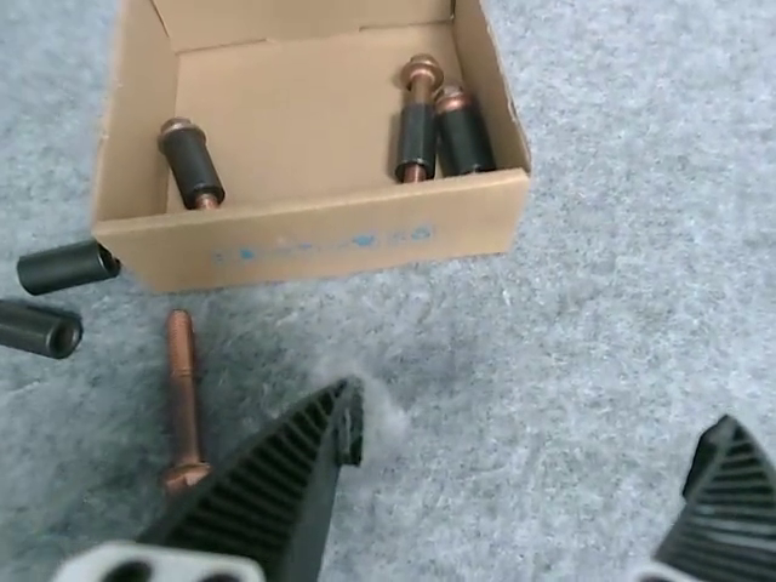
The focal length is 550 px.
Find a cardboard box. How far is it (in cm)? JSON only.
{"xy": [292, 91], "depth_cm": 28.0}
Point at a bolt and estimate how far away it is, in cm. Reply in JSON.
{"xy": [189, 469], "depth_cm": 18.9}
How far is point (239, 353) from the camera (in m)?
0.219
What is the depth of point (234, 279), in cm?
22.5
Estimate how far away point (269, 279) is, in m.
0.229
